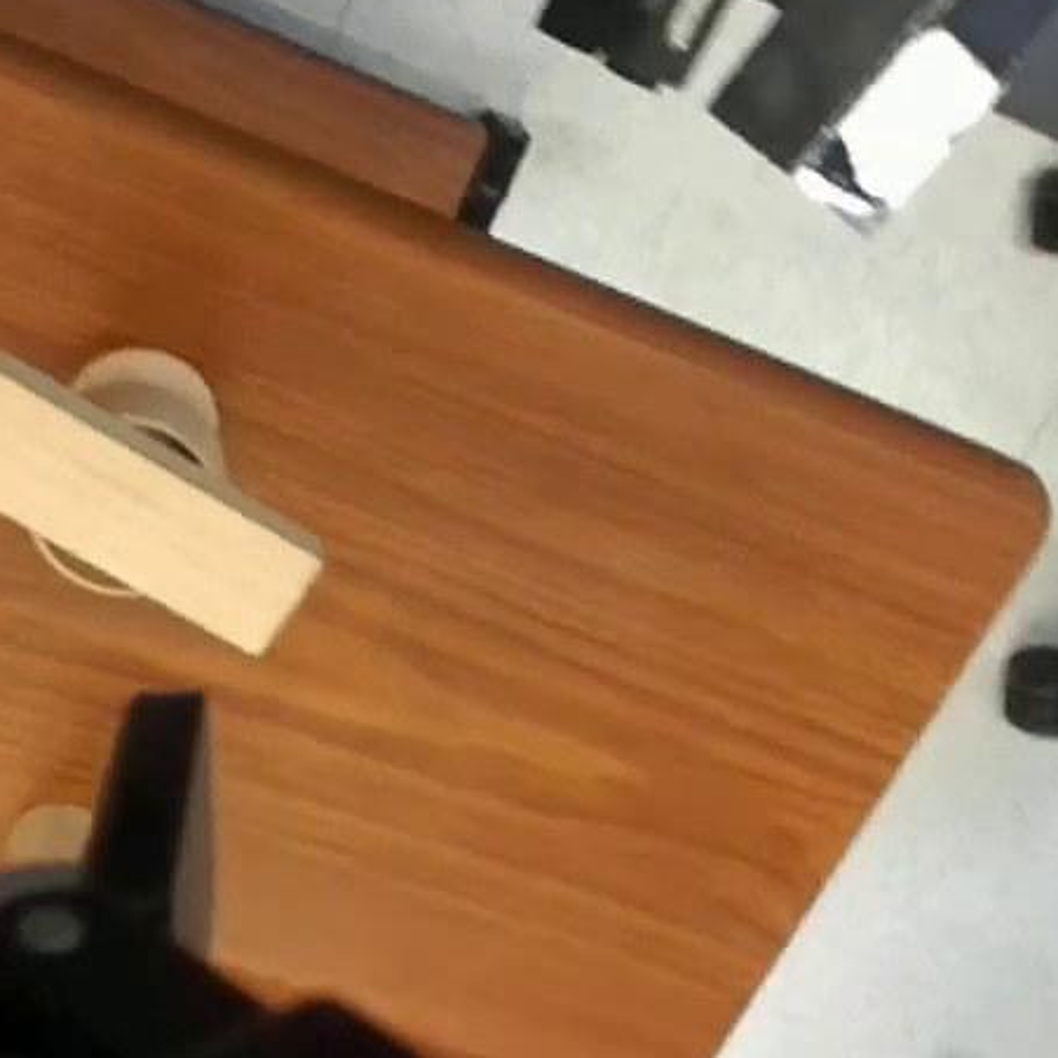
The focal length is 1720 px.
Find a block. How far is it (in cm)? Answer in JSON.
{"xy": [120, 503], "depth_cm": 38.6}
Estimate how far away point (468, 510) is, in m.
0.487
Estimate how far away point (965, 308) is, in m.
1.262
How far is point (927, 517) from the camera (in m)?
0.495
